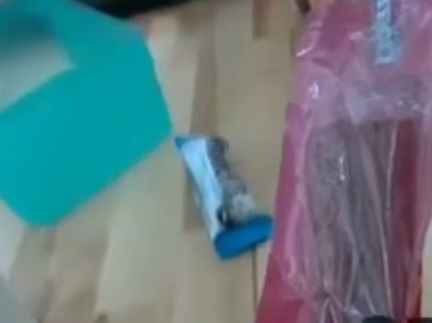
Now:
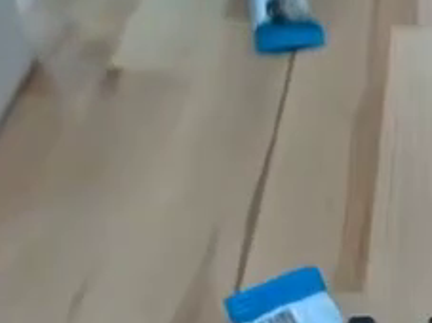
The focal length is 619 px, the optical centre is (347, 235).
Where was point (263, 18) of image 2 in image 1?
[218, 227]
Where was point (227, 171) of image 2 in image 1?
out of view
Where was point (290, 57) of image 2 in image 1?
[251, 256]
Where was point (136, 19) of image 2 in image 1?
[108, 260]
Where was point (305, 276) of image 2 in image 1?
out of view
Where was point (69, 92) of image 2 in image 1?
out of view
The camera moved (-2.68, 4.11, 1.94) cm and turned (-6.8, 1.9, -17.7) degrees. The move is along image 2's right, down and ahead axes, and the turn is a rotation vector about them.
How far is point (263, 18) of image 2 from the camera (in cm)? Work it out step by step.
Match in image 1: (218, 227)
Lens distortion: small
Corrected for the turn = (218, 227) rotated by (6.8, -1.9, 17.7) degrees = (215, 111)
Disparity in y = 111 - 18 = 93 px
Pixels from centre = 111 - 235 = -124 px
Depth = (focal length × move down - pixels from centre × move ahead) / disparity = (619 × 4.11 - (-124) × 1.94) / 93 = (2544.09 - (-240.56)) / 93 = 2784.65 / 93 = 29.9 cm
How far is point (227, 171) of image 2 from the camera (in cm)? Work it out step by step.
Match in image 1: out of view, so can't triangulate
Depth ≈ 25.0 cm
